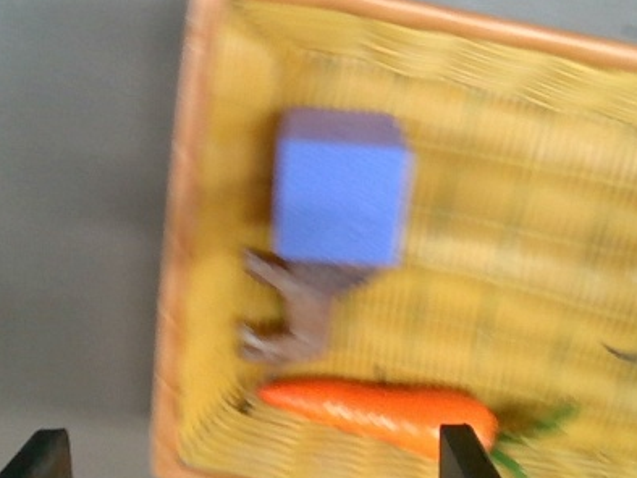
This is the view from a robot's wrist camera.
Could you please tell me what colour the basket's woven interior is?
Yellow

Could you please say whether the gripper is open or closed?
It is open.

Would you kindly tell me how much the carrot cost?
I can't tell the carrot's price from a photo.

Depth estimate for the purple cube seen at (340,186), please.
29.2 centimeters

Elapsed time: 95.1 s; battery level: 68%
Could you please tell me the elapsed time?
The elapsed time is 95.1 s.

